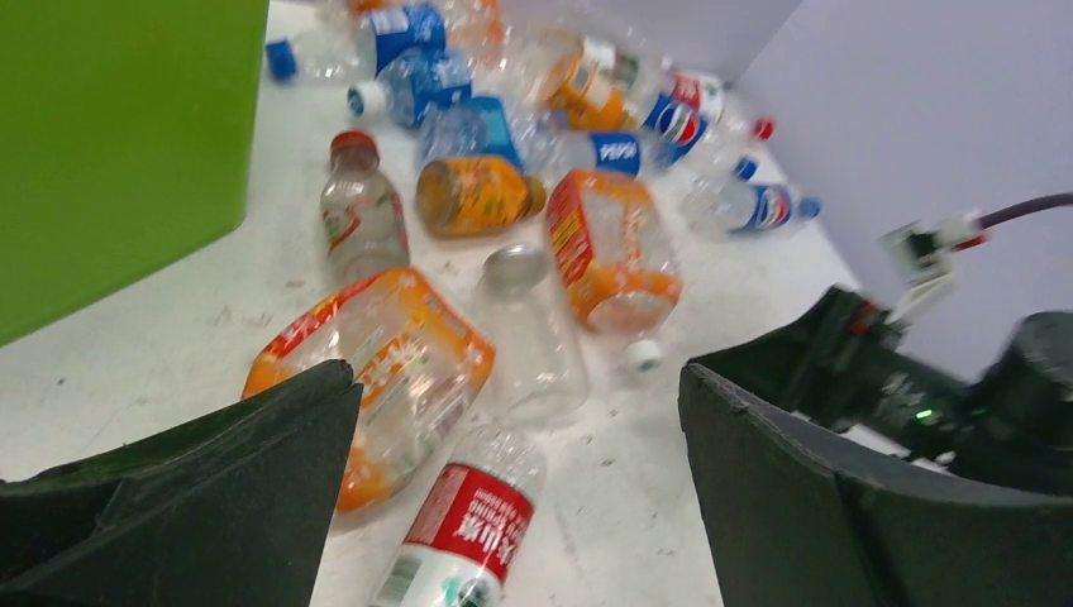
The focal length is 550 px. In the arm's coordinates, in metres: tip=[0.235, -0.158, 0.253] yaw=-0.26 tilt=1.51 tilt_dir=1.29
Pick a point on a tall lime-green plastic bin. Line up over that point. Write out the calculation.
Tall lime-green plastic bin: at (132, 72)
Going straight down, the gripper lands at: (359, 551)
Gap right in the picture ≈ -0.163 m
Gap up in the picture ≈ 0.157 m
Picture right, in the arm's axes = (cos(yaw), sin(yaw)) = (cos(-0.26), sin(-0.26)) = (0.966, -0.257)
Picture up, in the arm's axes = (-sin(yaw), cos(yaw)) = (0.257, 0.966)
Move = gap right * picture right + gap up * picture up = -0.163 * (0.966, -0.257) + 0.157 * (0.257, 0.966) = (-0.117, 0.194) m
New position = tip + move = (0.235, -0.158) + (-0.117, 0.194) = (0.118, 0.036) m
Length of the move = sqrt((-0.117)^2 + 0.194^2) = 0.227 m
Lined up to begin with (within 0.02 m)? 0.227 >= 0.02, so no
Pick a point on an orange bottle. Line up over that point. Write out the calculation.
Orange bottle: at (478, 196)
Going straight down, the gripper lands at: (359, 551)
Gap right in the picture ≈ 0.036 m
Gap up in the picture ≈ 0.270 m
Picture right, in the arm's axes = (cos(yaw), sin(yaw)) = (cos(-0.26), sin(-0.26)) = (0.966, -0.257)
Picture up, in the arm's axes = (-sin(yaw), cos(yaw)) = (0.257, 0.966)
Move = gap right * picture right + gap up * picture up = 0.036 * (0.966, -0.257) + 0.270 * (0.257, 0.966) = (0.104, 0.252) m
New position = tip + move = (0.235, -0.158) + (0.104, 0.252) = (0.339, 0.094) m
Length of the move = sqrt(0.104^2 + 0.252^2) = 0.273 m
Lined up to begin with (within 0.02 m)? 0.273 >= 0.02, so no
